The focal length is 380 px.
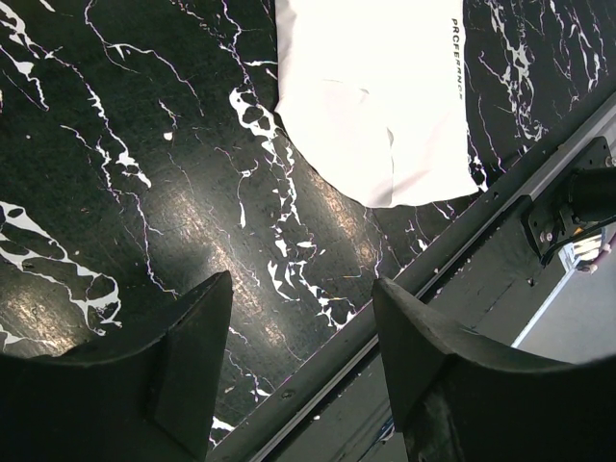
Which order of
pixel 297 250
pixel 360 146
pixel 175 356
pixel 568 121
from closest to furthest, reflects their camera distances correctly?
pixel 175 356
pixel 297 250
pixel 360 146
pixel 568 121

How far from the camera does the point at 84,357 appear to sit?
0.065m

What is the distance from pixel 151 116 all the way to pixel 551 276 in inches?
17.94

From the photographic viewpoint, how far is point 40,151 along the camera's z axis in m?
0.214

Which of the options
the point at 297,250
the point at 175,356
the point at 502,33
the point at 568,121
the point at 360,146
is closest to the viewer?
the point at 175,356

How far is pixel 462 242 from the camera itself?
0.395m

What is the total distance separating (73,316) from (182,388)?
175 millimetres

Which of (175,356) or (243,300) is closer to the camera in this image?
(175,356)

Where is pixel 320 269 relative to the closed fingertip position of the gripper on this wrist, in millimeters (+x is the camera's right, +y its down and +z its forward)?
(11, 9, 153)

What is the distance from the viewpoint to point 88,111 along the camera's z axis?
224 mm

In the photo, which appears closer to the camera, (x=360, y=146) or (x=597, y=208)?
(x=360, y=146)

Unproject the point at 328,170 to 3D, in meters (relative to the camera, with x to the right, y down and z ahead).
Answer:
(0.016, -0.051, 0.303)

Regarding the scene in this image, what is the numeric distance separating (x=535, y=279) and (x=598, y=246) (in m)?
0.137

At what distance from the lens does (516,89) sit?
415mm

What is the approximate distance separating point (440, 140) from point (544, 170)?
0.625 ft

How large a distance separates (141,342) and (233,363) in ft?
0.673

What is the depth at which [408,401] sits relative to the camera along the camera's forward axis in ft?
0.331

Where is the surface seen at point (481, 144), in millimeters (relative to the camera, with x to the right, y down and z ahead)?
(180, -94, 389)

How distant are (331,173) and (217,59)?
4.66 inches

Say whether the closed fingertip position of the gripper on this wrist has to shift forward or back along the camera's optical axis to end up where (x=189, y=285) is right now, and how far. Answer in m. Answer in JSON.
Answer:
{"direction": "forward", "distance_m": 0.105}

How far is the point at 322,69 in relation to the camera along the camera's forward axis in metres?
0.297

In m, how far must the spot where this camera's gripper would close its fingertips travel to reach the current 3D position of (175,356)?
0.073

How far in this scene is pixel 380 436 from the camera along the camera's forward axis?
12.97 inches

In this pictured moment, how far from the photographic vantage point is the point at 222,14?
261mm

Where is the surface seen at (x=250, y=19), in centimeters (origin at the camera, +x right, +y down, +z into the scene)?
(-4.3, -15.6, 27.1)

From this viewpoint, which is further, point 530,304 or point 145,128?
point 530,304

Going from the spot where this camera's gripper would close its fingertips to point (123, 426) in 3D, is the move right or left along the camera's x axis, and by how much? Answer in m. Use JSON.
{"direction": "left", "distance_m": 0.029}
